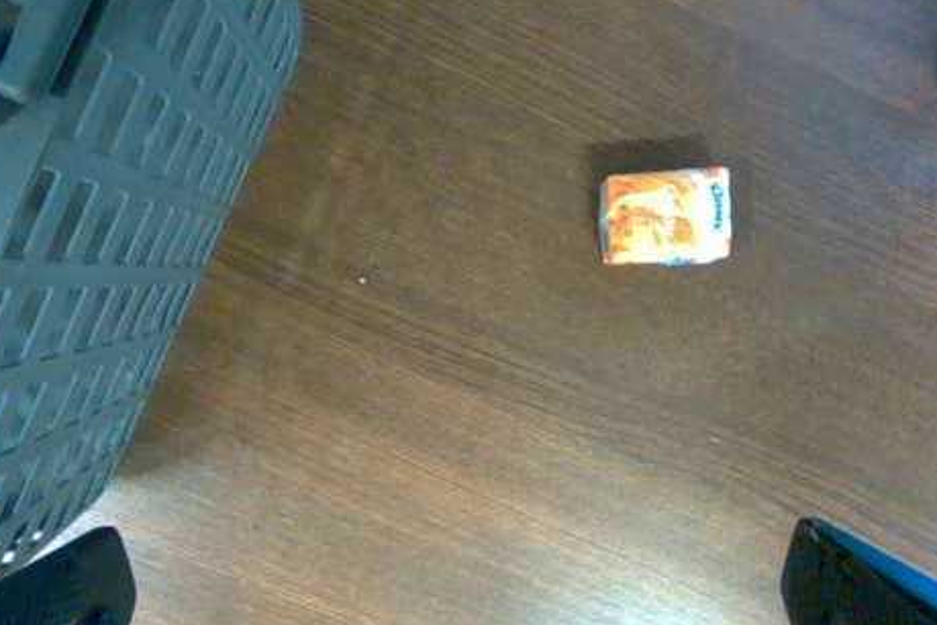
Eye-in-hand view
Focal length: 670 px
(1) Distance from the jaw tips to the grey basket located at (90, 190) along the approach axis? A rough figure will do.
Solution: approximately 6 inches
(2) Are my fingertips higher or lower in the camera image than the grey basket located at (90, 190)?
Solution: lower
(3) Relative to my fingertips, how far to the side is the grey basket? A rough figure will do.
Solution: left 5 inches
